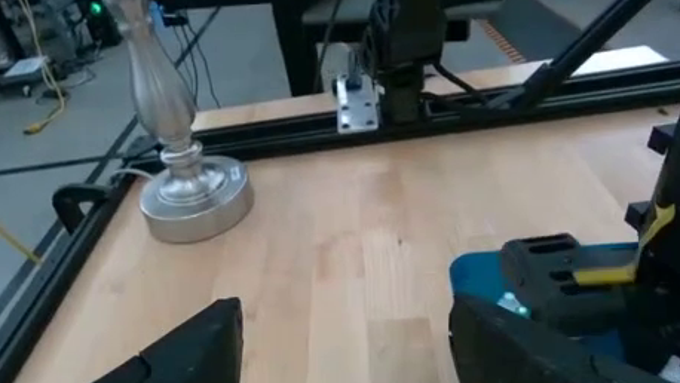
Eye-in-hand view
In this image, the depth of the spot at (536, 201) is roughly 49cm.
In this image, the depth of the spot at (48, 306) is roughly 44cm.
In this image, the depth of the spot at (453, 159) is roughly 57cm.
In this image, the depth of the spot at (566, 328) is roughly 22cm.
